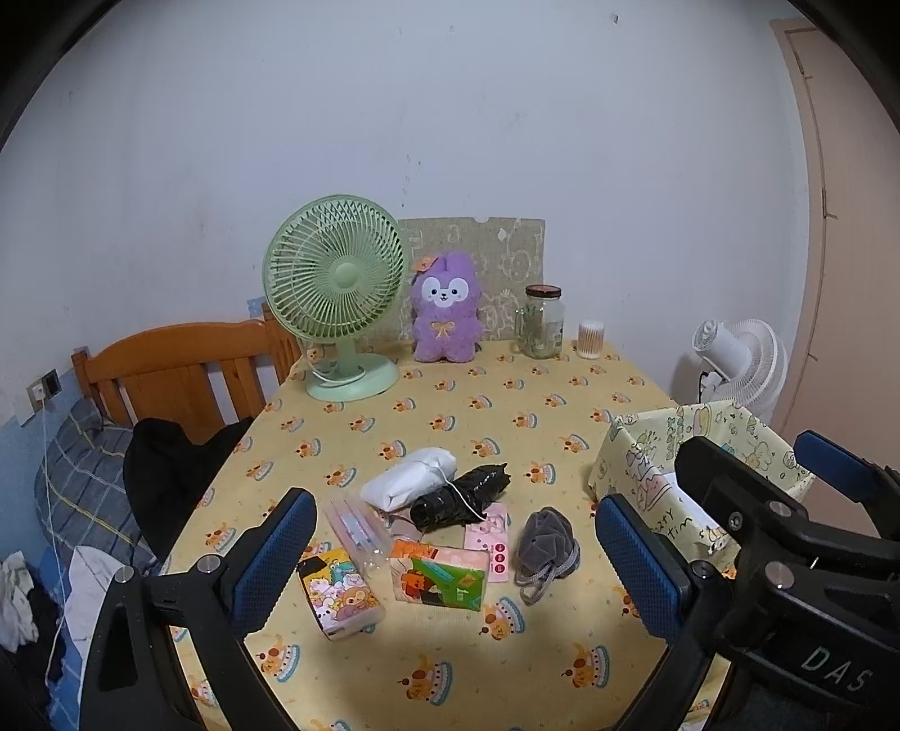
**Question:** If the length of the cartoon-printed pack at [345, 605] is found by multiplying the length of the purple plush at [448, 328] by some factor, would a factor bigger than 1 be wrong?
**Answer:** yes

**Question:** Which would need a smaller patch of clear table to be put down, the cartoon-printed pack at [345, 605] or the purple plush at [448, 328]?
**Answer:** the cartoon-printed pack

